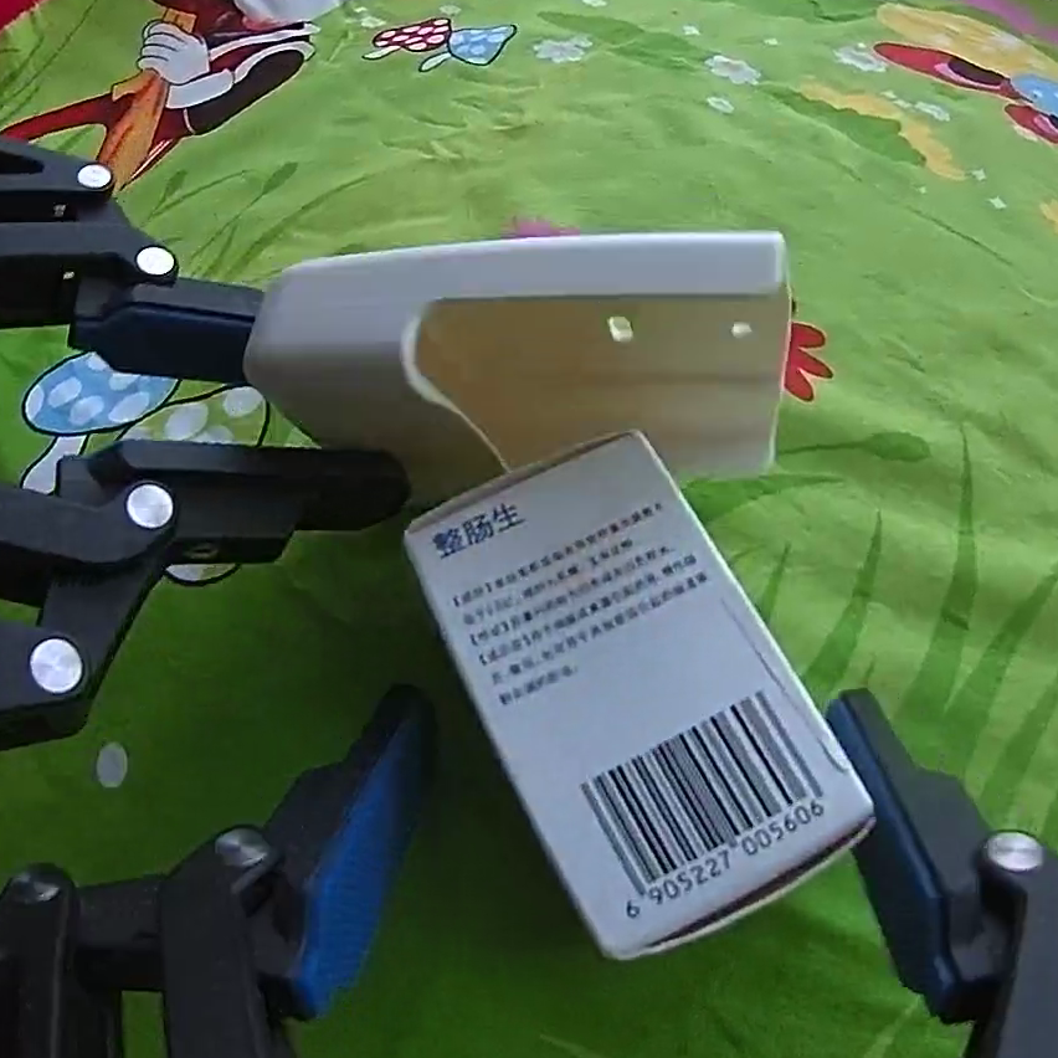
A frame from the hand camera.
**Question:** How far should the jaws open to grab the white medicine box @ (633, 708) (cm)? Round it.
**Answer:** 4 centimetres

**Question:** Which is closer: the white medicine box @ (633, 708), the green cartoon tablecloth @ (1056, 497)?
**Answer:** The white medicine box is nearer.

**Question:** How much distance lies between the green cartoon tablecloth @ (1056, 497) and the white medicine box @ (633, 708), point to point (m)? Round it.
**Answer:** Close to 0.12 metres.

